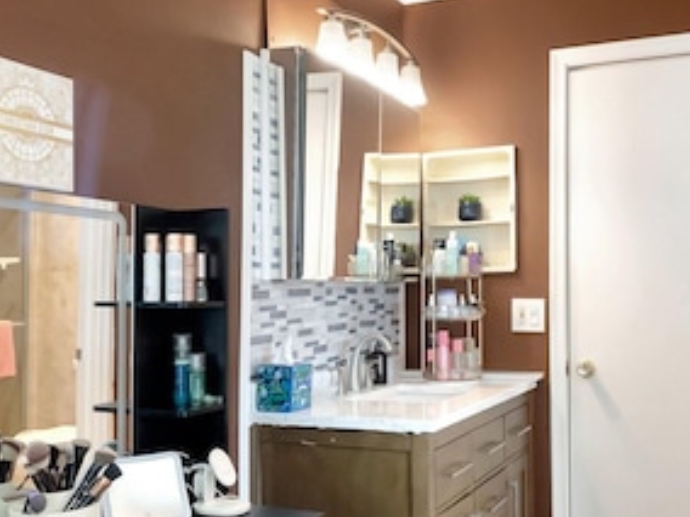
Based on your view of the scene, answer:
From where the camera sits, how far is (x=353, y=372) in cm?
292

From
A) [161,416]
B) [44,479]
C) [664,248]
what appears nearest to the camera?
[44,479]

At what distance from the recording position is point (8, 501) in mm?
1590

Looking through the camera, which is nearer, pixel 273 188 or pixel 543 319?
pixel 273 188

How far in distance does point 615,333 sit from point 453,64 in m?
1.33

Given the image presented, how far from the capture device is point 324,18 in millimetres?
2755

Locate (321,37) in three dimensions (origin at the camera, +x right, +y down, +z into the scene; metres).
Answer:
(-0.07, -0.74, 2.68)

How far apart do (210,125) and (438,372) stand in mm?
1381

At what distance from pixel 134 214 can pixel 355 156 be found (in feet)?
3.57

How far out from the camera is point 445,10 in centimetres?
337

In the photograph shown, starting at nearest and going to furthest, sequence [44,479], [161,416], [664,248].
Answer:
[44,479] < [161,416] < [664,248]

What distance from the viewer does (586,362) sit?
3032 millimetres

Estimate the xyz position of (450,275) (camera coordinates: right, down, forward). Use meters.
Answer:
(0.43, 0.07, 3.11)

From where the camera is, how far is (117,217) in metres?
1.87

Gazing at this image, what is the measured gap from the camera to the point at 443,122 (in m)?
3.37

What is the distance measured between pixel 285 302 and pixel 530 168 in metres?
1.21

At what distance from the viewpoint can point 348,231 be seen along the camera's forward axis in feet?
9.10

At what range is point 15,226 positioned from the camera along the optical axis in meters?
1.64

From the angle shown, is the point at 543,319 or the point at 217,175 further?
the point at 543,319

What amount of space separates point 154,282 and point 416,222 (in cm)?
149

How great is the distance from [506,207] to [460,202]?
201 mm

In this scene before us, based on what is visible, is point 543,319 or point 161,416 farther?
point 543,319

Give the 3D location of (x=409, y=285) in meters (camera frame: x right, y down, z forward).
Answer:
(0.29, 0.12, 3.38)
